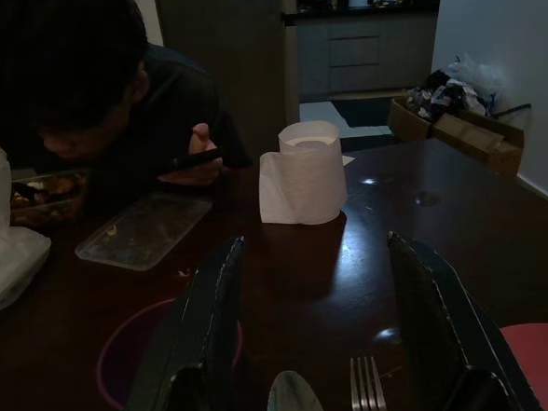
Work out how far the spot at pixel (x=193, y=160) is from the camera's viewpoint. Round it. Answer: I'd say 19 in.
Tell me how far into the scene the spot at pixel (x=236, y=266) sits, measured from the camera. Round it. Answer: I'd say 4 in.
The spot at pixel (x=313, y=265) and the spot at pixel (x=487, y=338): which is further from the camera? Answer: The spot at pixel (x=313, y=265) is further.
